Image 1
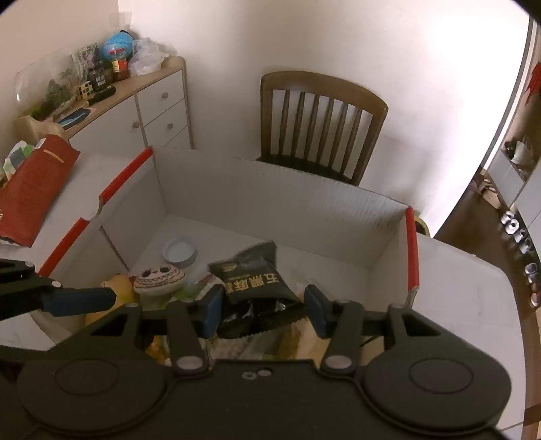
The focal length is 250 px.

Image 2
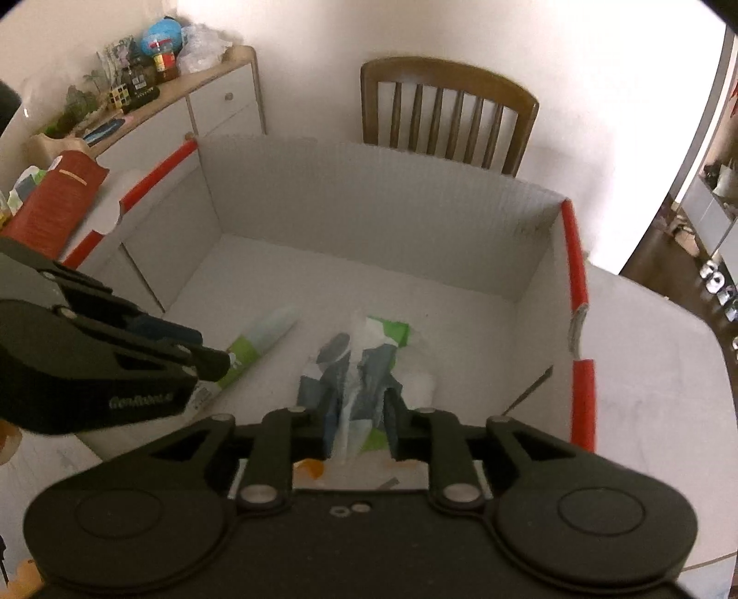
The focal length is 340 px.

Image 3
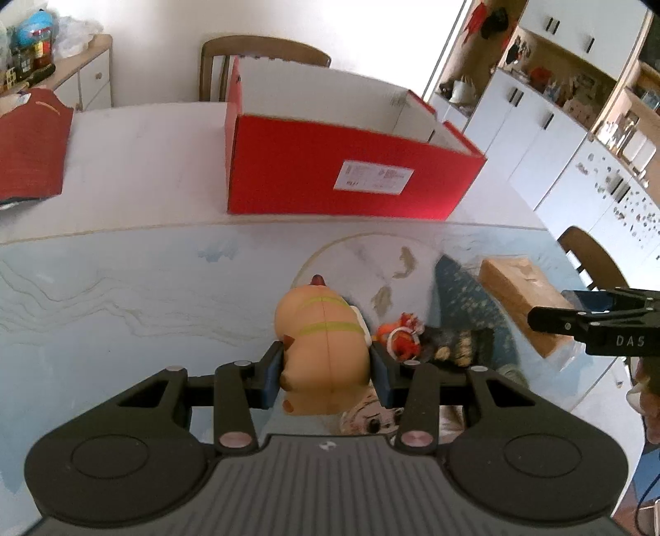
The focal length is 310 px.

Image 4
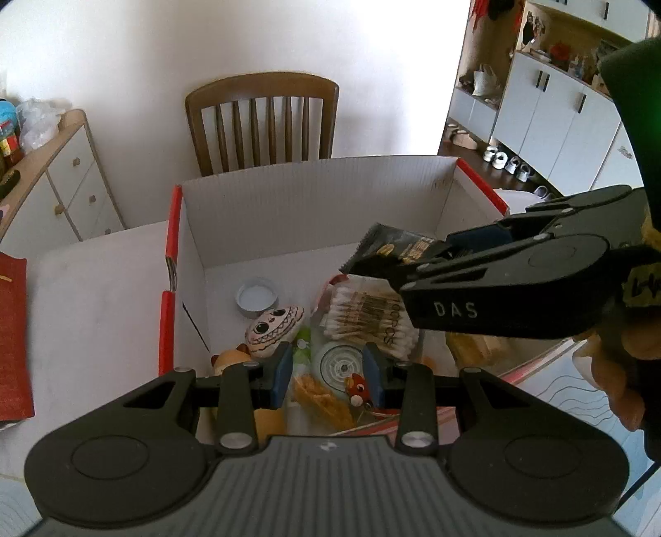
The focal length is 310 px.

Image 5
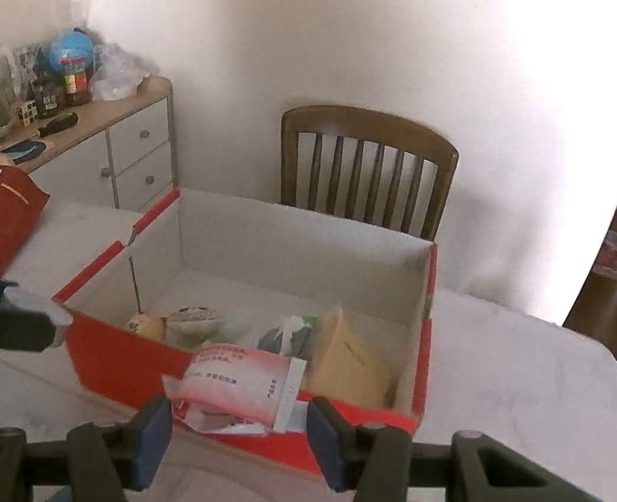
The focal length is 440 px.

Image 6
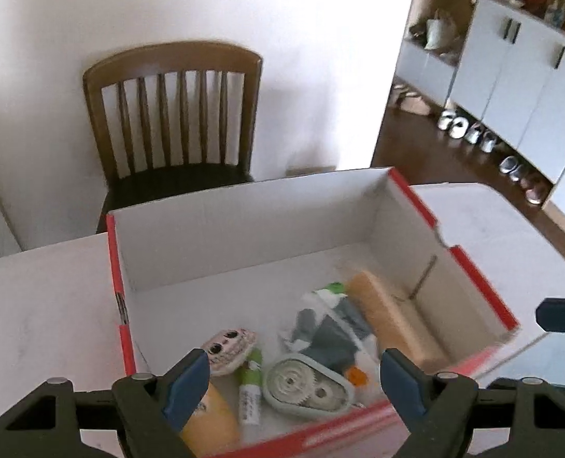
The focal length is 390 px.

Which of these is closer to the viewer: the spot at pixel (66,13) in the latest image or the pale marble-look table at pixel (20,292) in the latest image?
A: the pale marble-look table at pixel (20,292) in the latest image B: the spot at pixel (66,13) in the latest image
A
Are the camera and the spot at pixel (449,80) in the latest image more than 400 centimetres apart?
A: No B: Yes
A
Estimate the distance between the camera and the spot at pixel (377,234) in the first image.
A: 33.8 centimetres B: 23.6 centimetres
B
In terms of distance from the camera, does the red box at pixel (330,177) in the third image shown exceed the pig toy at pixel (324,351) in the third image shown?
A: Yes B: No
A
